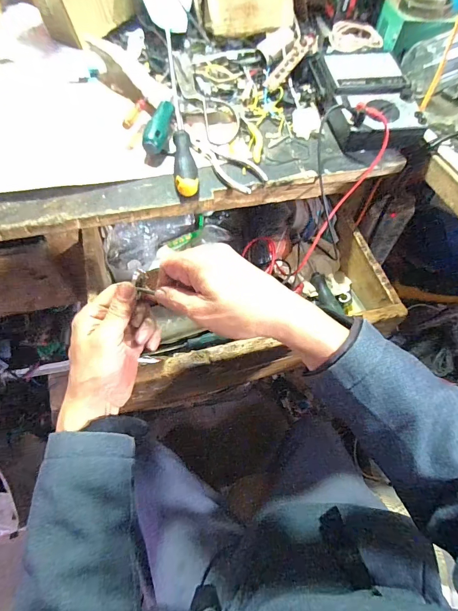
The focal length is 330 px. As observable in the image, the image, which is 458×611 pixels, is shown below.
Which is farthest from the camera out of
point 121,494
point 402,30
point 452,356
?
point 452,356

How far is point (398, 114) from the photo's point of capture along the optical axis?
438mm

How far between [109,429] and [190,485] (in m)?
0.287

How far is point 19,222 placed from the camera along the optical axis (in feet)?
1.225

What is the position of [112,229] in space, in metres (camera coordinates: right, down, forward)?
(-0.184, -0.120, 0.526)

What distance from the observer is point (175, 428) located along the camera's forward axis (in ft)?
1.924

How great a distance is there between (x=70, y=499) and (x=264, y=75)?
1.973 feet

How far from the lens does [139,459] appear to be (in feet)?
1.762

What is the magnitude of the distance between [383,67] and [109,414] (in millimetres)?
587

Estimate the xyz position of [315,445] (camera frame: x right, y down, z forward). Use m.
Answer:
(0.146, 0.238, 0.565)

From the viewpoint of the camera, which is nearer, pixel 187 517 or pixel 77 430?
pixel 77 430

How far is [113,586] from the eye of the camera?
271 mm

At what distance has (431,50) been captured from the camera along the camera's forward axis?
45.9cm

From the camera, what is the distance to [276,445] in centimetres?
58.6

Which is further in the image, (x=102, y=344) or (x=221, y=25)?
(x=221, y=25)

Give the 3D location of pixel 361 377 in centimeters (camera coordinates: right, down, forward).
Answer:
(10.7, 5.8, 26.9)

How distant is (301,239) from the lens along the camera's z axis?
563mm

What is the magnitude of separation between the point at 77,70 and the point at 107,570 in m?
0.655

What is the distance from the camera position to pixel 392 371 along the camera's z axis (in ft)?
0.877

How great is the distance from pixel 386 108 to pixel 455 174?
12.3cm

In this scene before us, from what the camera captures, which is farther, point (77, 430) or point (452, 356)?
point (452, 356)

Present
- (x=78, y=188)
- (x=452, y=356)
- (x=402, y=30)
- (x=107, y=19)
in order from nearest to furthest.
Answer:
(x=78, y=188), (x=402, y=30), (x=107, y=19), (x=452, y=356)

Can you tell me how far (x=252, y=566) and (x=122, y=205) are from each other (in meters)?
0.486
